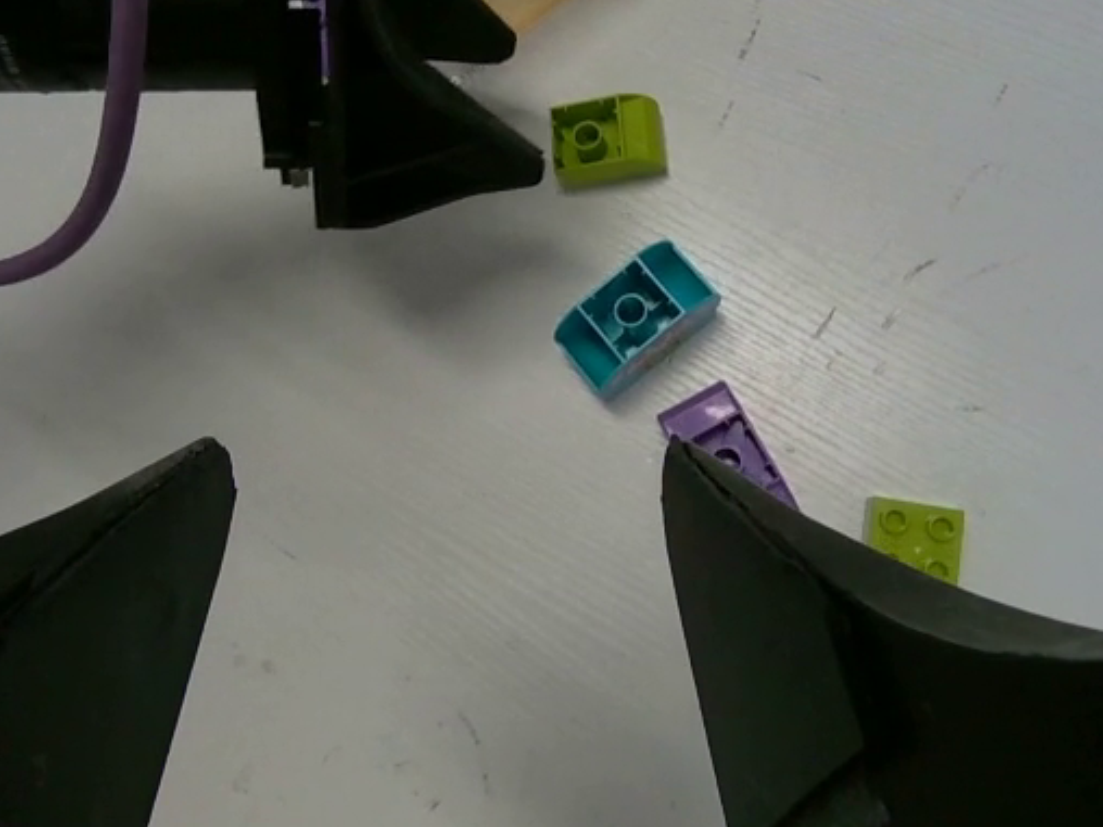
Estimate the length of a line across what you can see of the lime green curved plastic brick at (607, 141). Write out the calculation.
Physical size ≈ 3.6 cm
Edge pixels: (601, 99), (614, 181)
Size in pixels = √((614 − 601)² + (181 − 99)²) = 83 px
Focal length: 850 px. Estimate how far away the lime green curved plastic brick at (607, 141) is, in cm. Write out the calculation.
Distance = focal length × physical size ÷ size in pixels = 850 × 3.6 ÷ 83 = 36.9 cm
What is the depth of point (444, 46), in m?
0.35
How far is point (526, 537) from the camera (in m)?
0.38
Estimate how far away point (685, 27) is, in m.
0.39
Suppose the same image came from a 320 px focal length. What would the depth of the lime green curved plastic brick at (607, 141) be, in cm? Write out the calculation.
Distance = focal length × physical size ÷ size in pixels = 320 × 3.6 ÷ 83 = 13.9 cm
